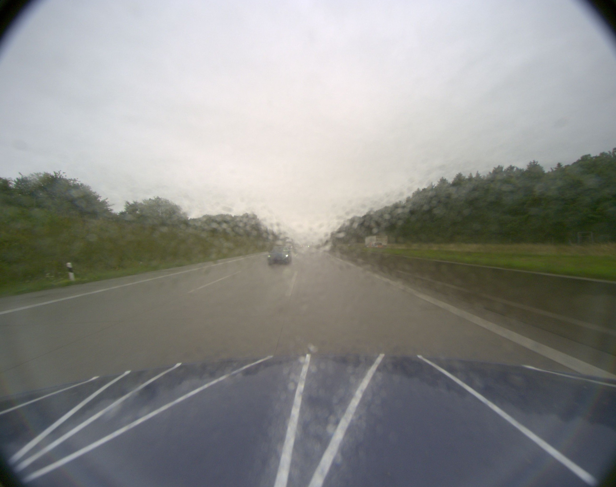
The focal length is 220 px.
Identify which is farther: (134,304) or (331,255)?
(331,255)

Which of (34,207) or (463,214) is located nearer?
(34,207)

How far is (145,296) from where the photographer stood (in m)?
7.74

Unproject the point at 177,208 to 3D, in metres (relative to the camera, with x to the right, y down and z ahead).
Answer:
(-25.30, -7.25, 41.60)

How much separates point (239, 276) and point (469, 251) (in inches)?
1230

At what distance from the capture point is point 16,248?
13.1 m

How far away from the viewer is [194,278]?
11865 mm

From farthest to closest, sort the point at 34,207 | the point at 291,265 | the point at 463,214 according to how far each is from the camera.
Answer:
the point at 463,214
the point at 34,207
the point at 291,265

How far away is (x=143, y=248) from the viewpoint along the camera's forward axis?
2290 centimetres

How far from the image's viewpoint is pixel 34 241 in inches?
562

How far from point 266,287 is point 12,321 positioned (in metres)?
6.59

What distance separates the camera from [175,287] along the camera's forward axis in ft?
30.8

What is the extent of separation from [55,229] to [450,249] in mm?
51877

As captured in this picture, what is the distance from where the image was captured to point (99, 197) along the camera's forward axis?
1140 inches

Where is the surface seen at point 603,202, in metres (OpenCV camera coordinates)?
(32.98, -4.87, 24.20)

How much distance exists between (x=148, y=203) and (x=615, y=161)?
76.6 meters

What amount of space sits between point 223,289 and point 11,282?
1150cm

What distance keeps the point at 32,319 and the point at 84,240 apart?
56.9 feet

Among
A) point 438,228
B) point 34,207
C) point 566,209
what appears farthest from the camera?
point 438,228

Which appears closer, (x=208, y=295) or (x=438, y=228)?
(x=208, y=295)

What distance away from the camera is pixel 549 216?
1132 inches

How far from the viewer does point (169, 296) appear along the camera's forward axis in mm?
7617

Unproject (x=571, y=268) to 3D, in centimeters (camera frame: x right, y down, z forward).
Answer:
(612, 53, 505)
